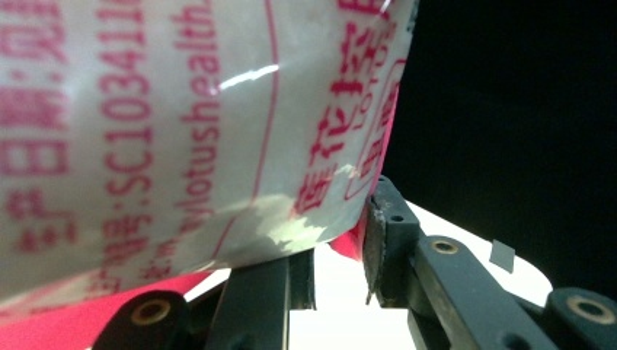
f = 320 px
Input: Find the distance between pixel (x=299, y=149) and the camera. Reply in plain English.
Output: Its depth is about 56 millimeters.
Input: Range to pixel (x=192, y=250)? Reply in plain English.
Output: Looks like 58 millimeters.
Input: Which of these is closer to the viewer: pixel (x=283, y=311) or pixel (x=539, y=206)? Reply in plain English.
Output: Pixel (x=283, y=311) is closer to the camera.
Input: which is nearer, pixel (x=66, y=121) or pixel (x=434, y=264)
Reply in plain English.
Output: Pixel (x=66, y=121) is closer to the camera.
